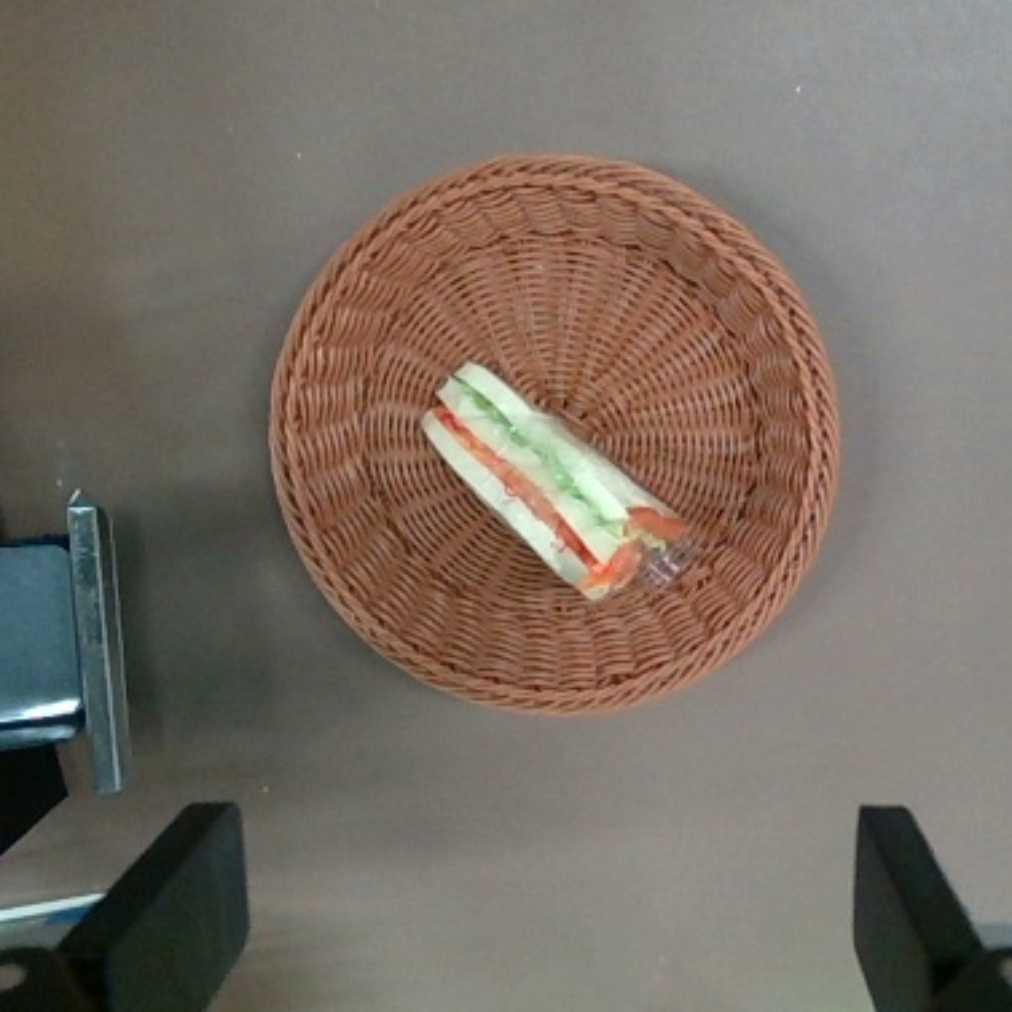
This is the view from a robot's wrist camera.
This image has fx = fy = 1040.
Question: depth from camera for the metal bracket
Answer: 553 mm

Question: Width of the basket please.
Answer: 291 mm

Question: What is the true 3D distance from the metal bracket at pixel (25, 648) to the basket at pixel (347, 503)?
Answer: 186 mm

